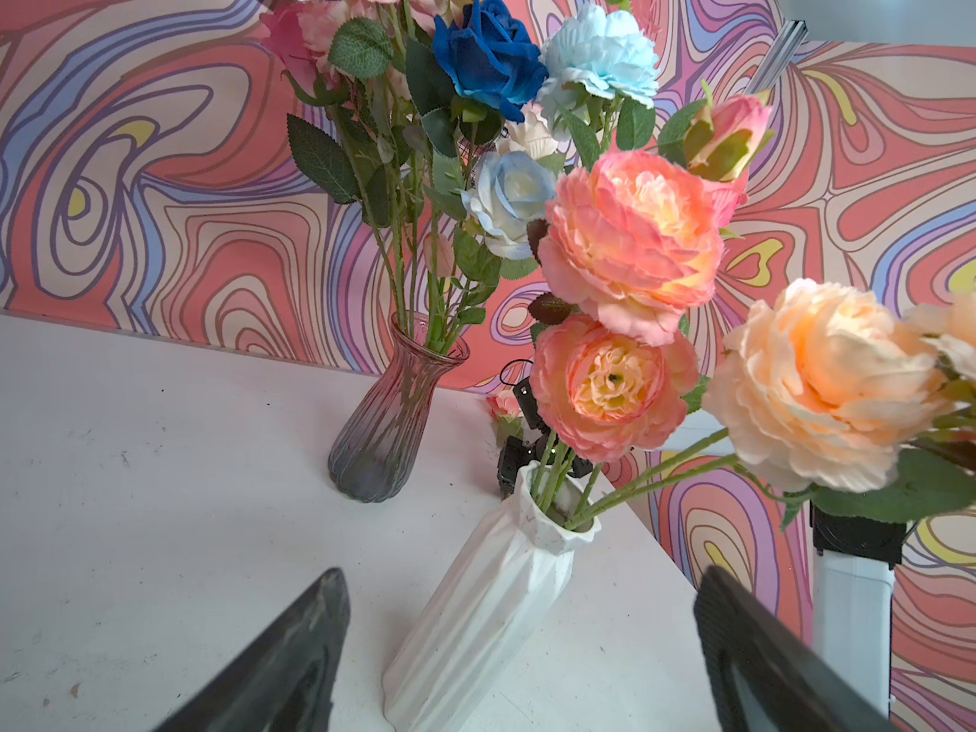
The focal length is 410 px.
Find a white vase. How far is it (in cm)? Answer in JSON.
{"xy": [504, 581], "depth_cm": 28.5}
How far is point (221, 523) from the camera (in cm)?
40.3
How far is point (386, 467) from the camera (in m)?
0.499
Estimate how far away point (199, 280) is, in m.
0.573
